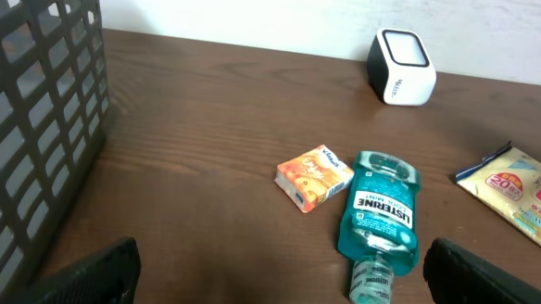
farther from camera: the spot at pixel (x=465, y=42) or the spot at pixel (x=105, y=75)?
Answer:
the spot at pixel (x=465, y=42)
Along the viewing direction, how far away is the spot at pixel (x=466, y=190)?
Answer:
approx. 36.8 cm
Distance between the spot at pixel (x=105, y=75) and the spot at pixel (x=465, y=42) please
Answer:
approx. 65.7 cm
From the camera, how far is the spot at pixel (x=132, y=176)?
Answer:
approx. 31.6 cm
